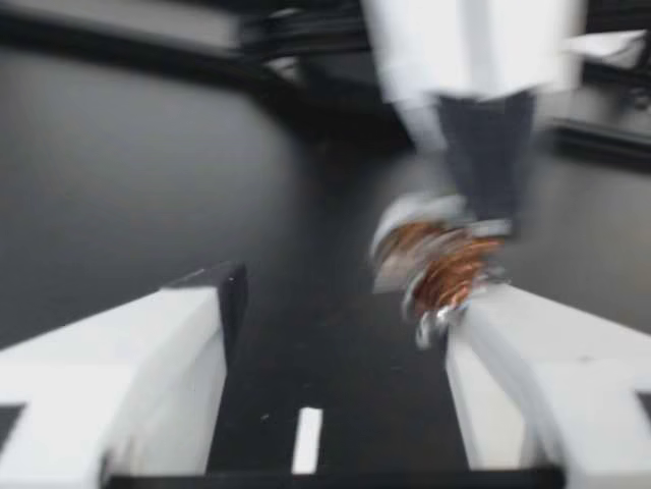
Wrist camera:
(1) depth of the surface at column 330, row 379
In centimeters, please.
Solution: Roughly 35 cm from the viewpoint.
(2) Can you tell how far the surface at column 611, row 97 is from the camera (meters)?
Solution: Around 0.68 m.
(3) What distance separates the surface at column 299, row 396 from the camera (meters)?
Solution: Around 0.34 m.
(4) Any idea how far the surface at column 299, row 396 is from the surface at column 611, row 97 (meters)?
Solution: I'd say 0.52 m.
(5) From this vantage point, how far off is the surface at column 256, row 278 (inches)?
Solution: About 16 in.
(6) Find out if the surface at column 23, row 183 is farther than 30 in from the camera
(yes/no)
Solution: no
